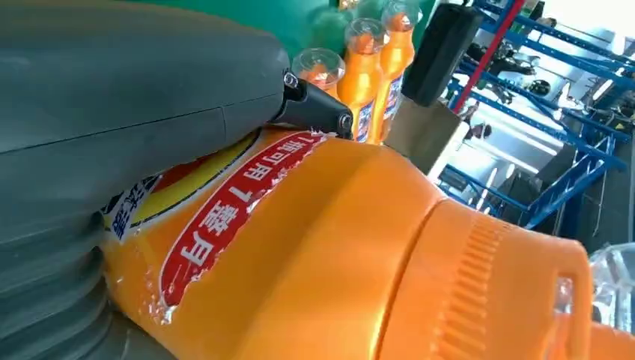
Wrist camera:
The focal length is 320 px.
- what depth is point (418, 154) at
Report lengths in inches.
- Roughly 40.7 inches.
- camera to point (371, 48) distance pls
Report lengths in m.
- Roughly 0.458 meters.
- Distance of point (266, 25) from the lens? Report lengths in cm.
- Roughly 32.2 centimeters.
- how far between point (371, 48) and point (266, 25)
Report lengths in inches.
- Roughly 7.5 inches.
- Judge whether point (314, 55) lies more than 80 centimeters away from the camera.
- No.
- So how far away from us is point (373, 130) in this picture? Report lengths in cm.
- Roughly 65.5 centimeters.
